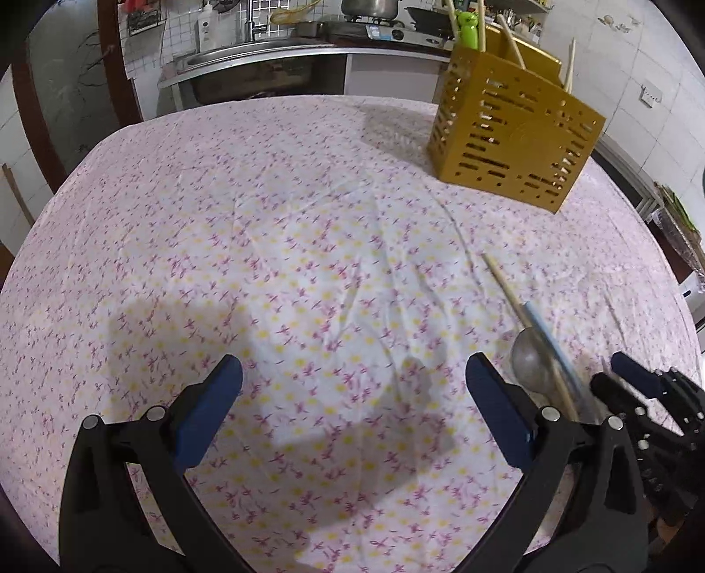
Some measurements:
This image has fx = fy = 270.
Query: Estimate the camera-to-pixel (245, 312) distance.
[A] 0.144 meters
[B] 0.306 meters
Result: A
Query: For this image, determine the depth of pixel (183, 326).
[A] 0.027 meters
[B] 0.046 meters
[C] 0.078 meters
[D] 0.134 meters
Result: D
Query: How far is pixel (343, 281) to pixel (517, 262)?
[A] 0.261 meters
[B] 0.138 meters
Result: B
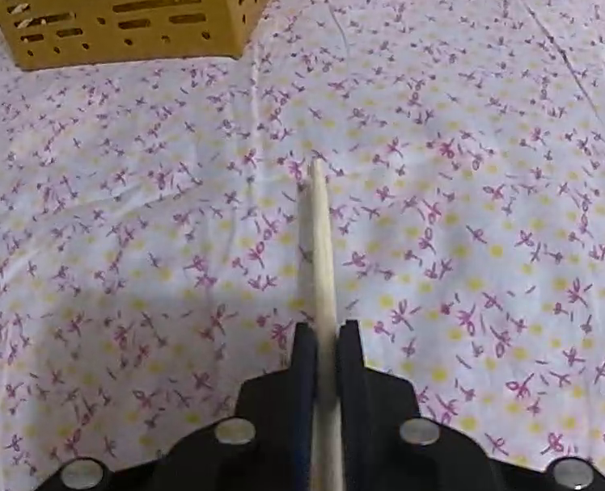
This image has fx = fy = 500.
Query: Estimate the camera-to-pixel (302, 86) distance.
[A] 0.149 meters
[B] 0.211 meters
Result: B
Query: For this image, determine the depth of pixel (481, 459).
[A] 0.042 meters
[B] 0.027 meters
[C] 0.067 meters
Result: C
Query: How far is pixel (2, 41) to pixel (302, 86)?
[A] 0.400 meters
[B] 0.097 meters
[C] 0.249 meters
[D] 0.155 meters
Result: C
